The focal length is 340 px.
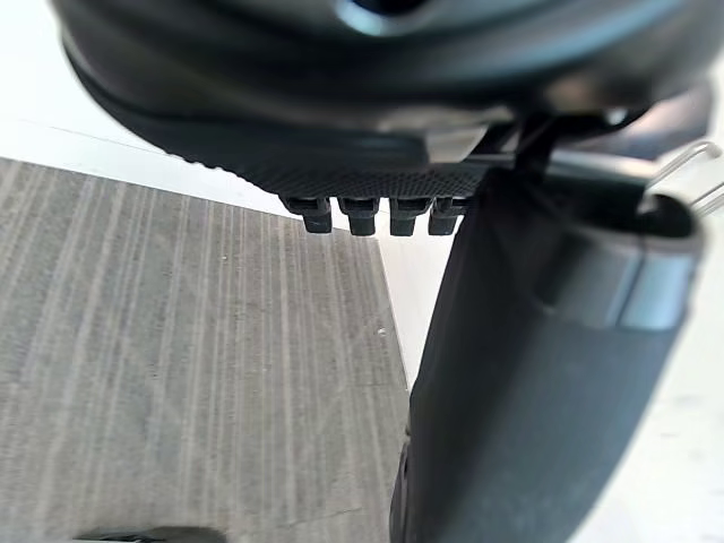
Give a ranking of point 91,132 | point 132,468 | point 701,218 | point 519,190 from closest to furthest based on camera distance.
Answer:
1. point 519,190
2. point 701,218
3. point 132,468
4. point 91,132

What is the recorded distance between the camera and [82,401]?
1.564ft

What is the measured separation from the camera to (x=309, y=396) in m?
0.636

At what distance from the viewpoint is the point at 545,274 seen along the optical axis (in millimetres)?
42

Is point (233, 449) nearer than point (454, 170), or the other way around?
point (454, 170)

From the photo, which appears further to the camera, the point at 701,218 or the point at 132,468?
the point at 132,468

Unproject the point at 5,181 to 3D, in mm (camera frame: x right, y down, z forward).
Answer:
(-653, -186, 576)

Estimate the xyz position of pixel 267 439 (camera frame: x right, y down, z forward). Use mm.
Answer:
(-184, 253, 564)

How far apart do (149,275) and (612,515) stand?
0.774m

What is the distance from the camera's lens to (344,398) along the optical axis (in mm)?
665

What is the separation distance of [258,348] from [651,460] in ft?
1.941

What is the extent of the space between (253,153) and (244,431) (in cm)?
59.7

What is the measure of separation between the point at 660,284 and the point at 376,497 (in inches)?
26.50

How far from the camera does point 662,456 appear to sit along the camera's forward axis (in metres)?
0.356

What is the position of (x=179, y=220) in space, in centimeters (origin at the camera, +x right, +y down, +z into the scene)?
(-41.0, -14.0, 69.8)

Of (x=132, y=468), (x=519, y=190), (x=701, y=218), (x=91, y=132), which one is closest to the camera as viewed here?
(x=519, y=190)

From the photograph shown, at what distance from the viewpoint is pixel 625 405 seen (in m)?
0.044

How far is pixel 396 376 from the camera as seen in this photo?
74.8 cm

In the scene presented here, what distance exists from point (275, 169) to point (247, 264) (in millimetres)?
708

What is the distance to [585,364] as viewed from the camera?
0.139ft

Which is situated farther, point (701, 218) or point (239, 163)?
point (701, 218)

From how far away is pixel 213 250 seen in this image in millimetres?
698

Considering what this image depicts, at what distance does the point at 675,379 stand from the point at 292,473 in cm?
54.0
